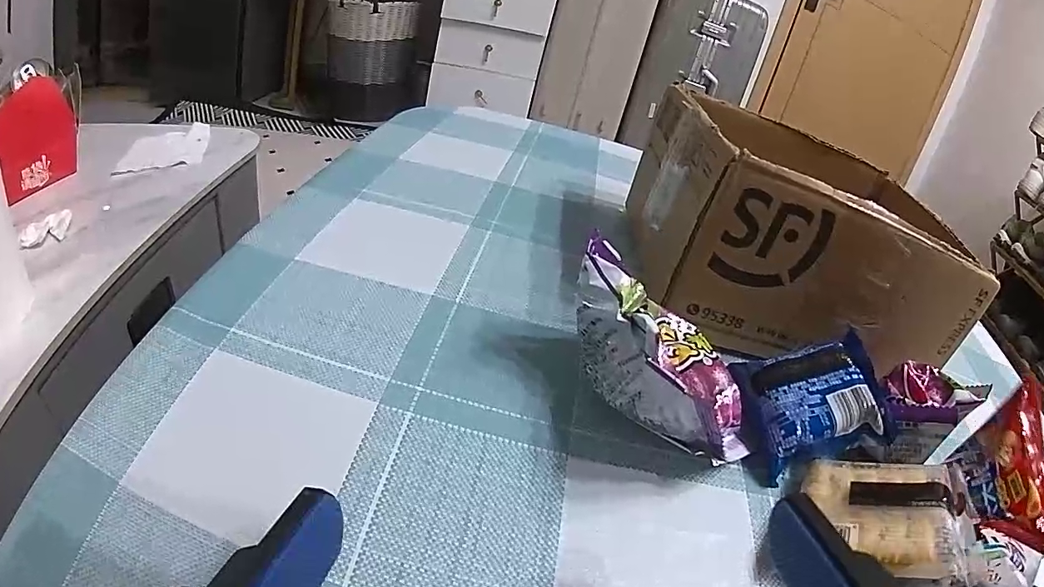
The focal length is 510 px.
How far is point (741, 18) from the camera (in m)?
1.498
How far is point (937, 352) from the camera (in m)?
0.289
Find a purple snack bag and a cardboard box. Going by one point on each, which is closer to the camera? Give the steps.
Purple snack bag: pixel (650, 362), depth ≈ 19.7 cm
Cardboard box: pixel (766, 235), depth ≈ 25.4 cm
Comparison: 19.7 < 25.4
Closer: purple snack bag
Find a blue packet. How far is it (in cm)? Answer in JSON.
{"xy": [817, 400], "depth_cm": 22.9}
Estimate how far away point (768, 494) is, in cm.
22.6
